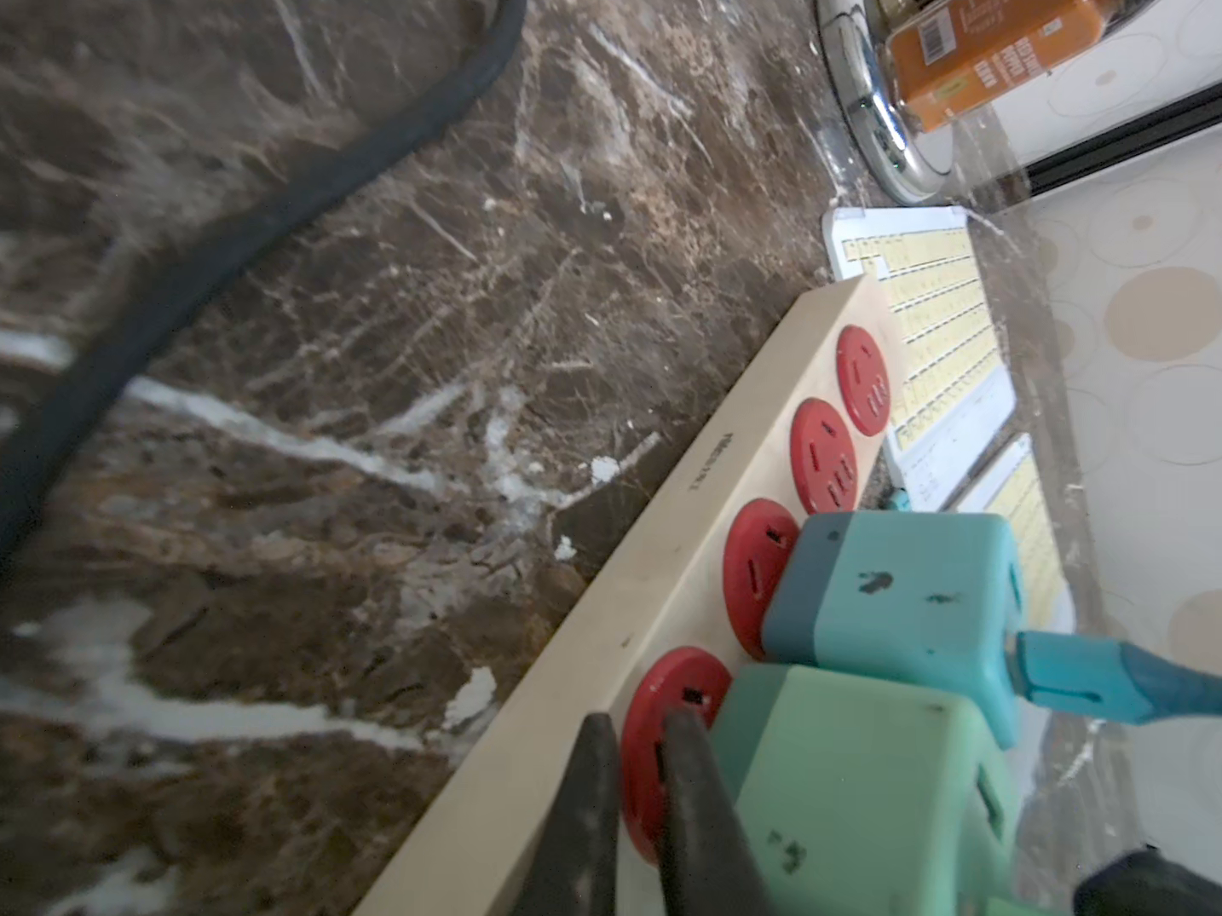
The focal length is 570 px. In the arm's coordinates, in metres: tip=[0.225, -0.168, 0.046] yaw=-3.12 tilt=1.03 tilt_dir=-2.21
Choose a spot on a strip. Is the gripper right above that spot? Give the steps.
Strip: at (621, 618)
Spot straight below the gripper: (557, 723)
Error right in the picture ≈ 0.011 m
Error up in the picture ≈ 0.018 m
Picture right, in the arm's axes = (cos(yaw), sin(yaw)) = (cos(-3.12), sin(-3.12)) = (-1.000, -0.022)
Picture up, in the arm's axes = (-sin(yaw), cos(yaw)) = (0.022, -1.000)
Move = error right × picture right + error up × picture up = 0.011 × (-1.000, -0.022) + 0.018 × (0.022, -1.000) = (-0.011, -0.018) m
New position = tip + move = (0.225, -0.168) + (-0.011, -0.018) = (0.214, -0.186) m
Distance to move = √((-0.011)² + (-0.018)²) = 0.021 m
Lined up (within 0.02 m)? 0.021 ≥ 0.02, so no
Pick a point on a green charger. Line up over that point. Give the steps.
Green charger: at (861, 794)
Spot straight below the gripper: (557, 723)
Error right in the picture ≈ 0.015 m
Error up in the picture ≈ -0.004 m
Picture right, in the arm's axes = (cos(yaw), sin(yaw)) = (cos(-3.12), sin(-3.12)) = (-1.000, -0.022)
Picture up, in the arm's axes = (-sin(yaw), cos(yaw)) = (0.022, -1.000)
Move = error right × picture right + error up × picture up = 0.015 × (-1.000, -0.022) + (-0.004) × (0.022, -1.000) = (-0.015, 0.004) m
New position = tip + move = (0.225, -0.168) + (-0.015, 0.004) = (0.210, -0.164) m
Distance to move = √((-0.015)² + 0.004²) = 0.016 m
Lined up already (within 0.02 m)? 0.016 < 0.02, so yes
